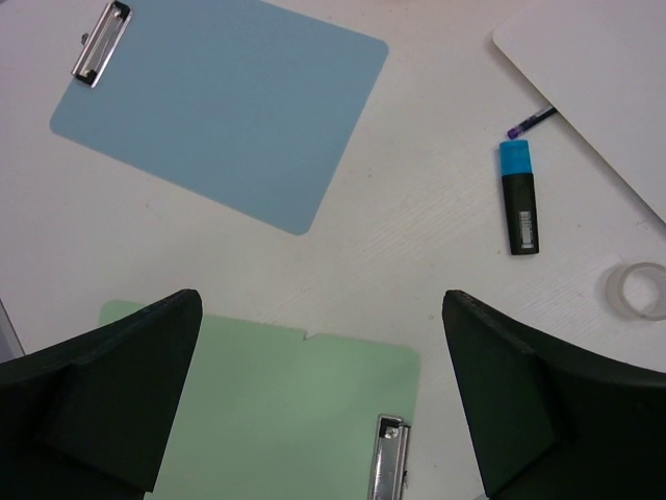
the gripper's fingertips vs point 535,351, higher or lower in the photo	higher
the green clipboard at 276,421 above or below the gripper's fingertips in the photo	below
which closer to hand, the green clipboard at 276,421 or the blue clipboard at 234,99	green clipboard
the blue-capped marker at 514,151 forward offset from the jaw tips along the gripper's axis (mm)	221
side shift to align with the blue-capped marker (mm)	167 right
